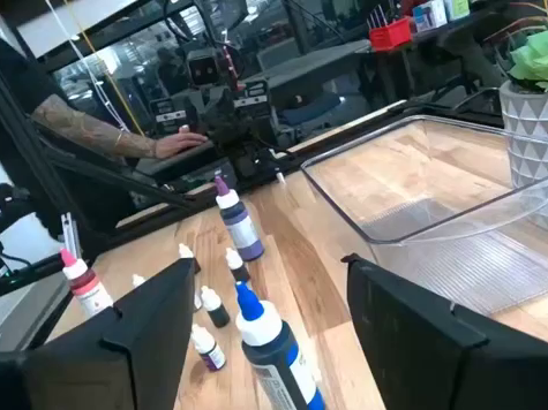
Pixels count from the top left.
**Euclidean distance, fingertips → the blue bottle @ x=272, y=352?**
14.6 centimeters

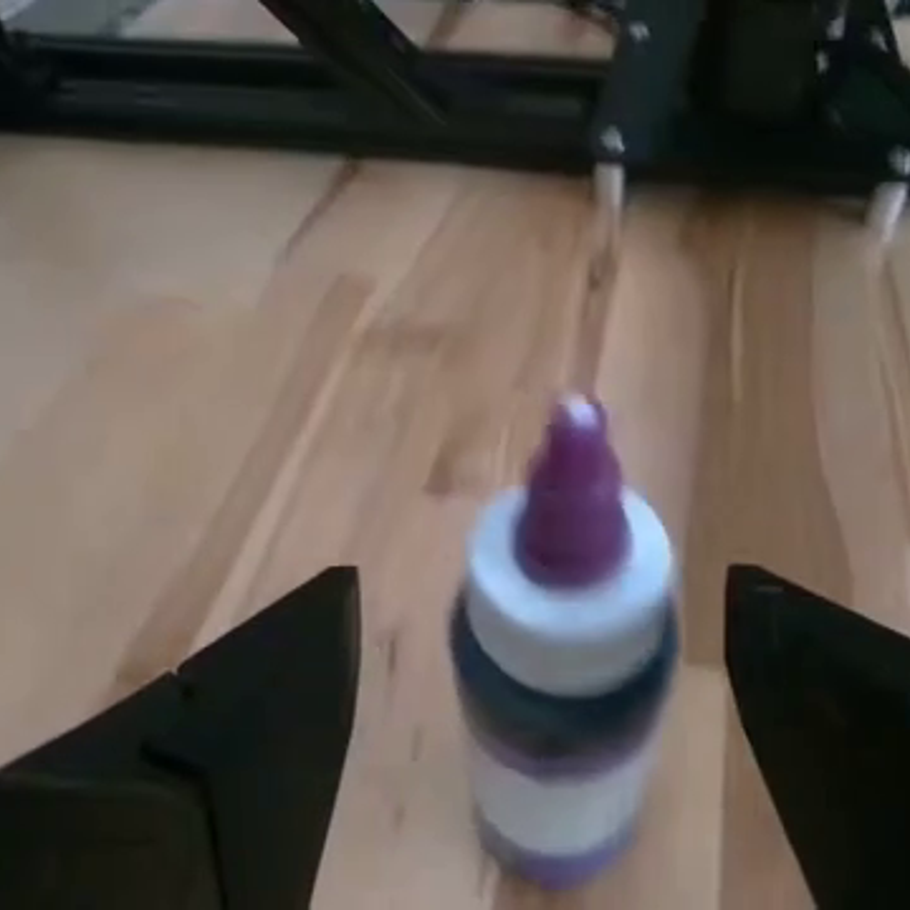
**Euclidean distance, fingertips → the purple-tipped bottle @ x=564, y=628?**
0.7 centimeters

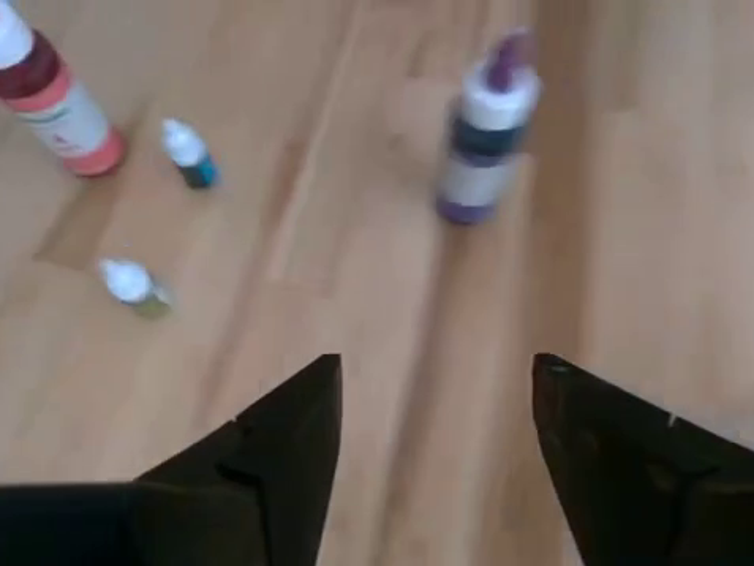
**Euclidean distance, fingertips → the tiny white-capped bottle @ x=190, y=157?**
21.2 centimeters

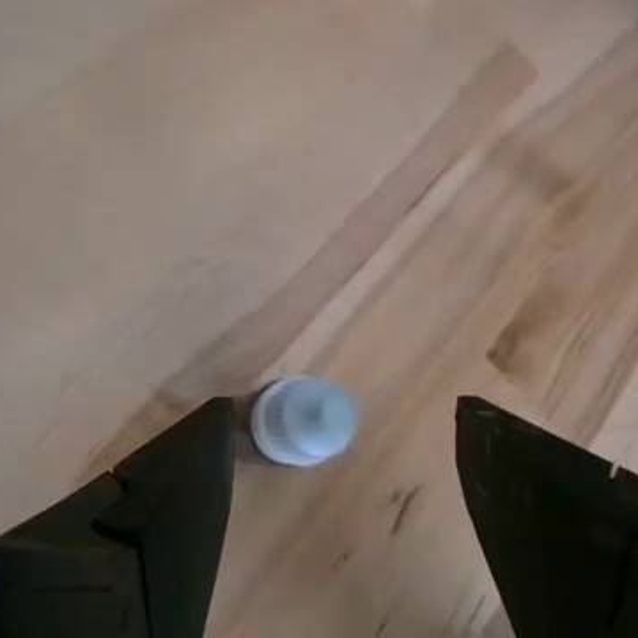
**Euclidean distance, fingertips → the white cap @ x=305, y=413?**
1.0 centimeters

